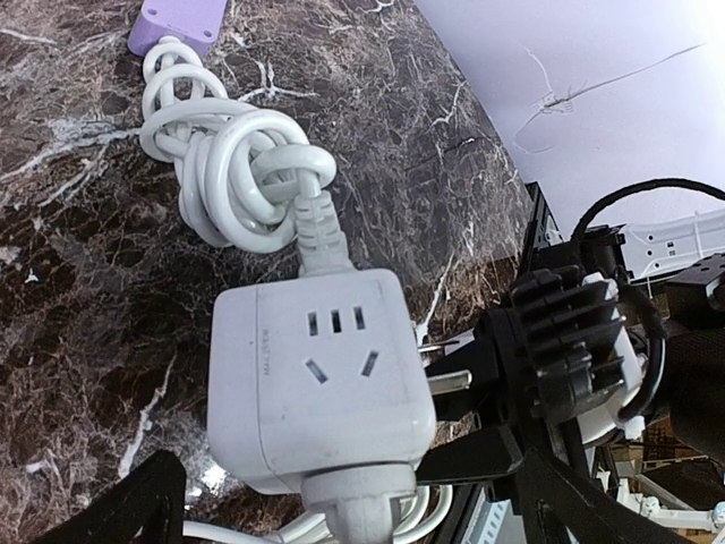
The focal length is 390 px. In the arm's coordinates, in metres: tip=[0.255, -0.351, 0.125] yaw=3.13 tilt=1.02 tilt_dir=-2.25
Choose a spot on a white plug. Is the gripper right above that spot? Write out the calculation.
White plug: pixel (323, 414)
Where the gripper would land: (361, 479)
Offset right in the image ~ -0.013 m
Offset up in the image ~ 0.019 m
Image right, in the arm's axes = (cos(yaw), sin(yaw)) = (cos(3.13), sin(3.13)) = (-1.000, 0.012)
Image up, in the arm's axes = (-sin(yaw), cos(yaw)) = (-0.012, -1.000)
Move = offset right * image right + offset up * image up = -0.013 * (-1.000, 0.012) + 0.019 * (-0.012, -1.000) = (0.013, -0.019) m
Target = tip + move = (0.255, -0.351) + (0.013, -0.019) = (0.268, -0.370) m
Length of the move = sqrt(0.013**2 + (-0.019)**2) = 0.023 m
Lined up (within 0.02 m)? 0.023 >= 0.02, so no
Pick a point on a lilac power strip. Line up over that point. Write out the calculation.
Lilac power strip: pixel (193, 22)
Where the gripper would land: (361, 479)
Offset right in the image ~ -0.052 m
Offset up in the image ~ 0.218 m
Image right, in the arm's axes = (cos(yaw), sin(yaw)) = (cos(3.13), sin(3.13)) = (-1.000, 0.012)
Image up, in the arm's axes = (-sin(yaw), cos(yaw)) = (-0.012, -1.000)
Move = offset right * image right + offset up * image up = -0.052 * (-1.000, 0.012) + 0.218 * (-0.012, -1.000) = (0.049, -0.219) m
Target = tip + move = (0.255, -0.351) + (0.049, -0.219) = (0.304, -0.570) m
Length of the move = sqrt(0.049**2 + (-0.219)**2) = 0.224 m
Lined up before the move (within 0.02 m)? 0.224 >= 0.02, so no
